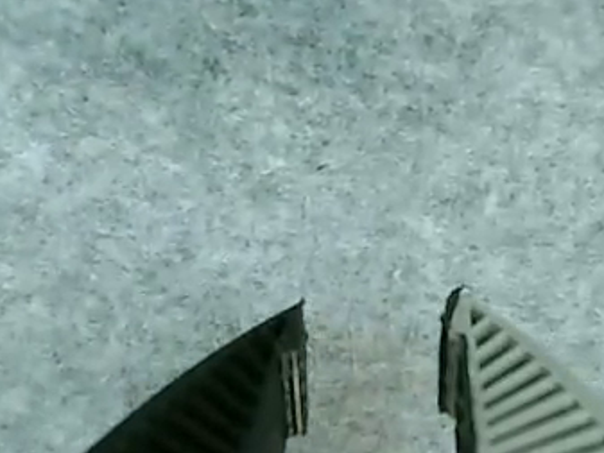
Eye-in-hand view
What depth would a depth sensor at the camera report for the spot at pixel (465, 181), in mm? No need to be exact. 139
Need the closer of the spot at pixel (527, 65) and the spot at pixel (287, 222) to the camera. spot at pixel (527, 65)
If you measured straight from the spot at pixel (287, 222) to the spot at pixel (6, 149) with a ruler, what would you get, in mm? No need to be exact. 50
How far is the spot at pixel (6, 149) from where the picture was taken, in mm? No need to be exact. 143
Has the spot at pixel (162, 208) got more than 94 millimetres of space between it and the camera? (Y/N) Y.
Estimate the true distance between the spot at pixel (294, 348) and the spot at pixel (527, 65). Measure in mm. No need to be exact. 58
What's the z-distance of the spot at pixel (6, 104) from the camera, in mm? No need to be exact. 139
